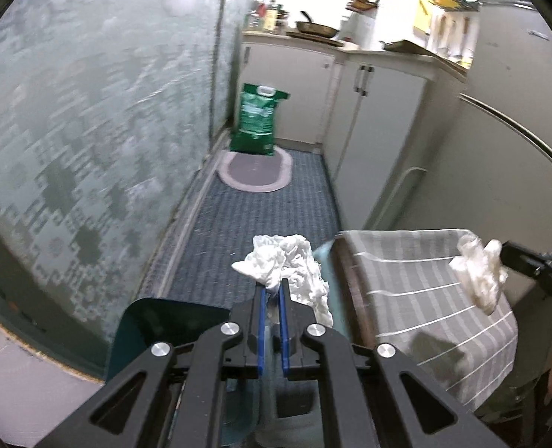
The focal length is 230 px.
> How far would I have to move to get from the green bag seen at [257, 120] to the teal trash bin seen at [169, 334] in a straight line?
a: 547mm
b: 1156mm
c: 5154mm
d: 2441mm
b
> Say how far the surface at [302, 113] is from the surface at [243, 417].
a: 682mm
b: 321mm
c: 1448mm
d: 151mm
c
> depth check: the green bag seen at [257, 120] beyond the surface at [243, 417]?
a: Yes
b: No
a
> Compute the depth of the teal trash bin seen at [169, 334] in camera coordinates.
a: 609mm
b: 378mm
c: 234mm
b
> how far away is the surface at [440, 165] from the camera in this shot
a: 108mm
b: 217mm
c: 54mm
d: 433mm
d
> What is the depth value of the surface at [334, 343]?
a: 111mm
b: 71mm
b
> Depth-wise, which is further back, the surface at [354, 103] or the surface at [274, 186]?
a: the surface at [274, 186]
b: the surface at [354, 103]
a
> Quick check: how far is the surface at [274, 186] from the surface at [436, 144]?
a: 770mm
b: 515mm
a
